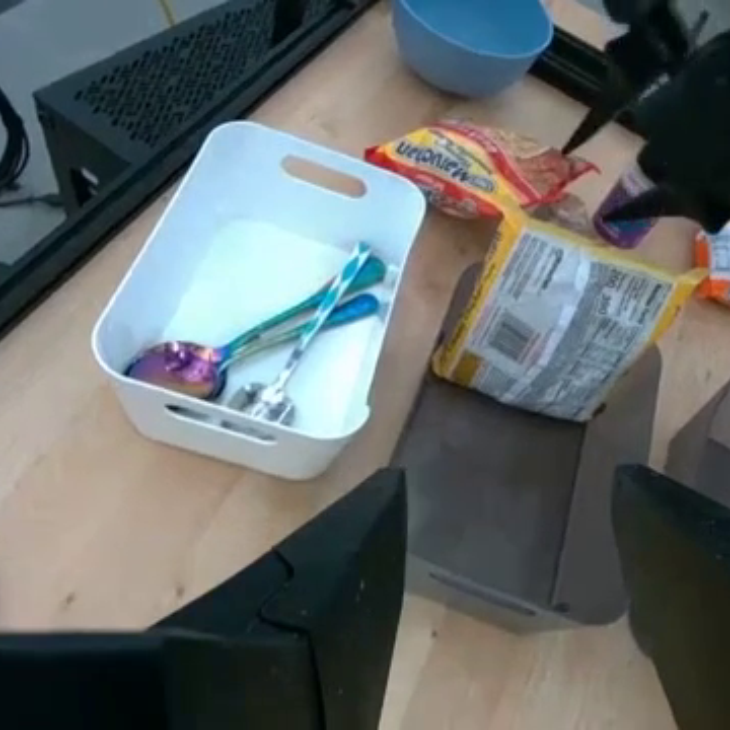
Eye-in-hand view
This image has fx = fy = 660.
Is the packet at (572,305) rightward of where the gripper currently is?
yep
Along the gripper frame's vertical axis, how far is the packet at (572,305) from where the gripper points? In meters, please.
Down 0.038 metres.
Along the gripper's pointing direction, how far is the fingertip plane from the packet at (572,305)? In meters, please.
About 0.273 metres.
